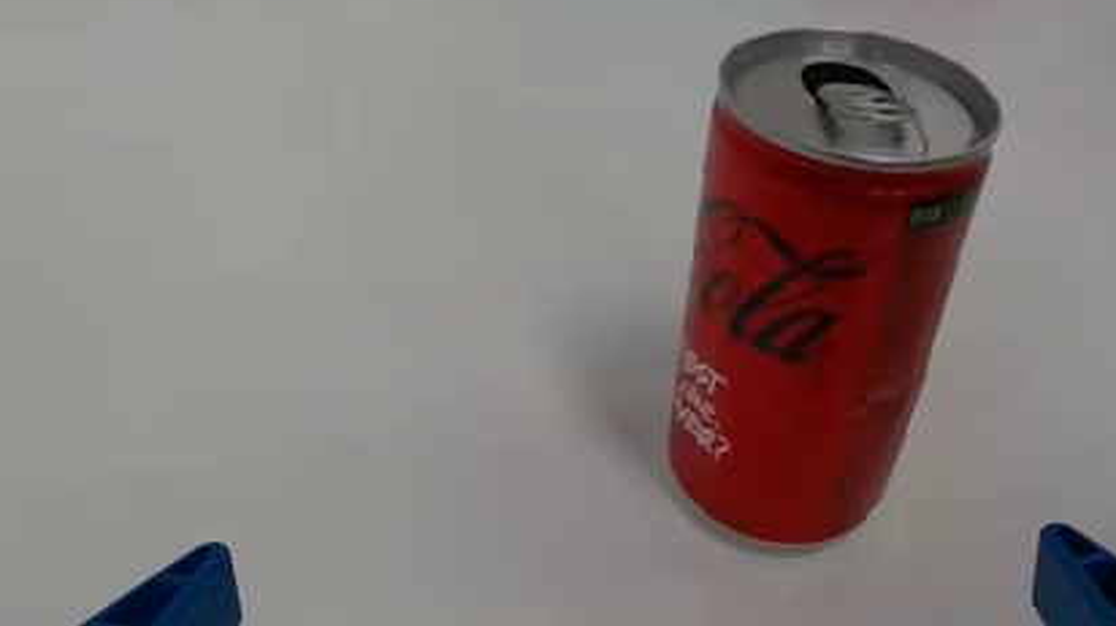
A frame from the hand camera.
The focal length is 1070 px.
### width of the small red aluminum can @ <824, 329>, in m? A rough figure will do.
0.05 meters

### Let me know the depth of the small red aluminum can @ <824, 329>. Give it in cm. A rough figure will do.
20 centimeters

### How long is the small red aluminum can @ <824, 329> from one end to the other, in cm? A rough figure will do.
11 centimeters

